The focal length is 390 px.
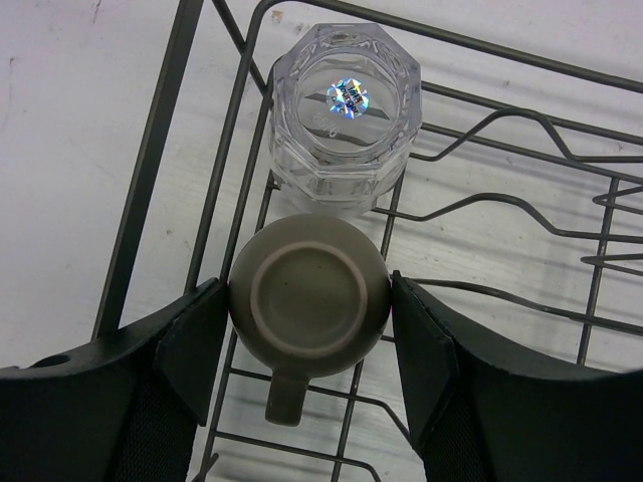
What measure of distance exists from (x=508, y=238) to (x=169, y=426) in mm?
191

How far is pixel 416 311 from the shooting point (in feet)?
0.362

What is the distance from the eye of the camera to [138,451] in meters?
0.080

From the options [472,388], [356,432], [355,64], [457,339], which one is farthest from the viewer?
[356,432]

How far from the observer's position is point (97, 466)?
0.227ft

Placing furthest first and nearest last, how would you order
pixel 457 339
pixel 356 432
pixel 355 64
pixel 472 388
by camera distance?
pixel 356 432 > pixel 355 64 > pixel 457 339 > pixel 472 388

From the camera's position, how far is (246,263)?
0.447 feet

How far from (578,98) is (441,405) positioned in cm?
21.6

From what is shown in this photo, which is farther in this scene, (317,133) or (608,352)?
(608,352)

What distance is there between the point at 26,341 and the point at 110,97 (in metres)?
0.138

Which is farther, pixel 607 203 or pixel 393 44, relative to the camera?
pixel 607 203

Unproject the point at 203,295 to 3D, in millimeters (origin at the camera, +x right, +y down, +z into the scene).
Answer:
(-40, 17, 127)

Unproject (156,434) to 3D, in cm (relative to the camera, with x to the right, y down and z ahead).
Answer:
(-3.9, 4.3, 8.8)

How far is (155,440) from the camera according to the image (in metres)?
0.088

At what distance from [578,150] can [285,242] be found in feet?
0.610

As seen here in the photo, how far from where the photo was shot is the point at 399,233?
21.4 centimetres

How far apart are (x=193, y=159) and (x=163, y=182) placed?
0.020 meters

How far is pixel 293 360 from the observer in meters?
0.131

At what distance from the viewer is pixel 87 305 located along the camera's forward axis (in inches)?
8.13

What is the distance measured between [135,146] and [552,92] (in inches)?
9.24

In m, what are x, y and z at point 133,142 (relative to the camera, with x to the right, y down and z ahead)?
(-0.105, -0.055, 0.211)

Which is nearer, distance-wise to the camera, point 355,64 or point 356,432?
point 355,64

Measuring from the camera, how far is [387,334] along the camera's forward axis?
0.211m
